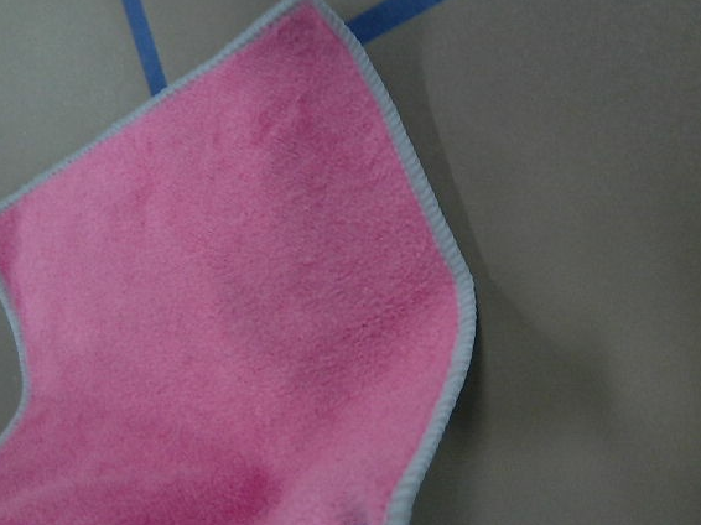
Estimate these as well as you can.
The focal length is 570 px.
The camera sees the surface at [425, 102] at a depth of 19 centimetres.
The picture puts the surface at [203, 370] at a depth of 24 centimetres.
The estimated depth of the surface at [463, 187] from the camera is 19 centimetres.
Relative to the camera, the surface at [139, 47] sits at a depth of 25 centimetres.
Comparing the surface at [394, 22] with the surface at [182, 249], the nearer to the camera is the surface at [394, 22].
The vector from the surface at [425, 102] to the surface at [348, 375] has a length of 10 centimetres.
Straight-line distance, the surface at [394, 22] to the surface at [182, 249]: 13 centimetres.
